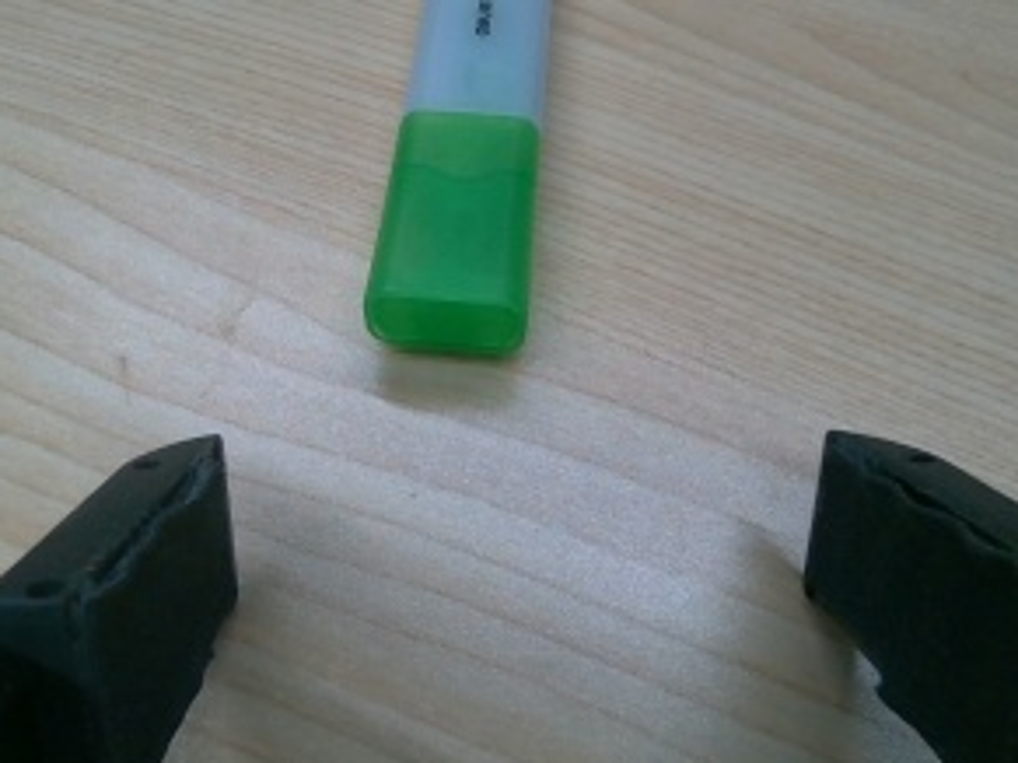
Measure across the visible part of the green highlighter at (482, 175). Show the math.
Real size ≈ 2.3 cm
Edges: (392, 169), (535, 180)
Size in the image = sqrt((535 - 392)^2 + (180 - 169)^2) = 143 px
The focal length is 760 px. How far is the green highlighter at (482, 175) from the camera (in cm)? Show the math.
Depth = focal length * real size / size in the image = 760 * 2.3 / 143 = 12.2 cm
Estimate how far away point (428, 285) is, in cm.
11.0
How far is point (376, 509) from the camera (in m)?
0.11
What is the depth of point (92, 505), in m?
0.07
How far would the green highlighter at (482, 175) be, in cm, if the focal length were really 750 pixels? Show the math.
Depth = focal length * real size / size in the image = 750 * 2.3 / 143 = 12.1 cm
